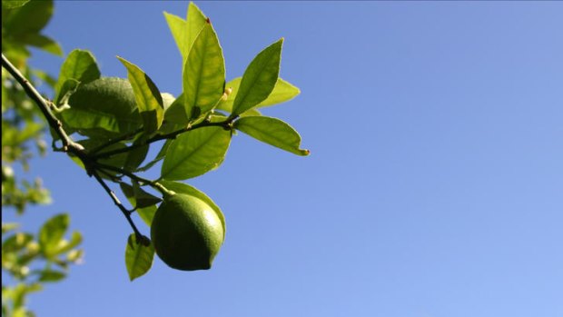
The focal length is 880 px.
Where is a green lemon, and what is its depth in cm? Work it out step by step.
Pixel: (186, 232)
Edge pixels: (170, 194), (203, 269)
Apparent size = √((203 - 170)² + (269 - 194)²) = 82 px
Actual size ≈ 6.0 cm
Distance from the camera = focal length · actual size / apparent size = 880 · 6.0 / 82 = 64.4 cm
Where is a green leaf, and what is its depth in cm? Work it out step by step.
Pixel: (203, 74)
Edge pixels: (196, 117), (210, 24)
Apparent size = √((210 - 196)² + (117 - 24)²) = 94 px
Actual size ≈ 6.9 cm
Distance from the camera = focal length · actual size / apparent size = 880 · 6.9 / 94 = 64.6 cm
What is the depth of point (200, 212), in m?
0.653
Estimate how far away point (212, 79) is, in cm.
65.3
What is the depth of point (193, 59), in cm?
63.9
